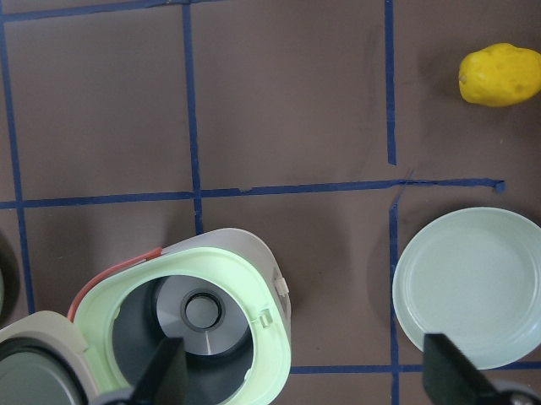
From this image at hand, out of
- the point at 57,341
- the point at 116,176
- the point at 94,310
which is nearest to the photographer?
the point at 57,341

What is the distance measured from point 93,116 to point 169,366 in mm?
452

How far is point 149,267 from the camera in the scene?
339 millimetres

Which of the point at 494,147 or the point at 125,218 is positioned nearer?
the point at 494,147

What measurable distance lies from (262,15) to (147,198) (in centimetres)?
26.9

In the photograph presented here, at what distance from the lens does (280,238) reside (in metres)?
0.50

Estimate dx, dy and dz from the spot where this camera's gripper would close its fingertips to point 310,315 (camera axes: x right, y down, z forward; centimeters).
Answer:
(3.4, 9.0, 34.6)

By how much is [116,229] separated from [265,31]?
0.32 metres

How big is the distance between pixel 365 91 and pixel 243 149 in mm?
165

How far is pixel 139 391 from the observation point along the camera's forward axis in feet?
0.36

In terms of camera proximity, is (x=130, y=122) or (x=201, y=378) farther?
(x=130, y=122)

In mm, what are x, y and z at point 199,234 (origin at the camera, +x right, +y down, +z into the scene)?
(-99, 44, 504)

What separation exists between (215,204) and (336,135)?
0.17 meters

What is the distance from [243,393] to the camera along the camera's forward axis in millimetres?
349

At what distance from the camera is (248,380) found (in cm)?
34.3

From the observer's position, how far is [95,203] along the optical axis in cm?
51.0

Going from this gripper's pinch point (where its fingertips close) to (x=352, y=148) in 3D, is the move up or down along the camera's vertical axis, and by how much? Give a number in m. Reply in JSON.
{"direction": "up", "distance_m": 0.123}

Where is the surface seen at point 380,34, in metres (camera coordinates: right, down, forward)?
(0.125, -0.197, 0.463)

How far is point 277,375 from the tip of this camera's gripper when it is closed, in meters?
0.21

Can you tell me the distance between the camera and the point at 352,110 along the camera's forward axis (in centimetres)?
47.4

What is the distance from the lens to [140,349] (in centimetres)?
41.8

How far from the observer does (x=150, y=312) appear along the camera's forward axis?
1.480ft

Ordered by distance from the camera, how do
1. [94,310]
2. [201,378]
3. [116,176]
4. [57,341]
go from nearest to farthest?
[57,341], [94,310], [201,378], [116,176]

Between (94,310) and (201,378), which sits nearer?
(94,310)

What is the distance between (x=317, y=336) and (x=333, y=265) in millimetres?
97

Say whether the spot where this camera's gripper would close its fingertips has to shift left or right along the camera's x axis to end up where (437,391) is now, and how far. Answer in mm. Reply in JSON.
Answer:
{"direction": "right", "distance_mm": 45}

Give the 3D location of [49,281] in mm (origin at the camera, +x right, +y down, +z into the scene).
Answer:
(-306, 111, 527)
